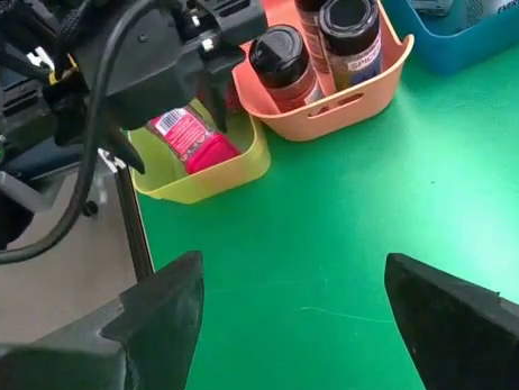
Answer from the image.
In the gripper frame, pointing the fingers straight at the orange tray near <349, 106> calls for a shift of 6.3 cm right and 2.6 cm up.
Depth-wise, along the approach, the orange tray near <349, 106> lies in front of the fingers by 22.3 cm.
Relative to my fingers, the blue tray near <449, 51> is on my right.
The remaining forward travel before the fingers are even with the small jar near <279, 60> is 19.9 cm.
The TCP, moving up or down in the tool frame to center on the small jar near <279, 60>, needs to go 6.2 cm up.
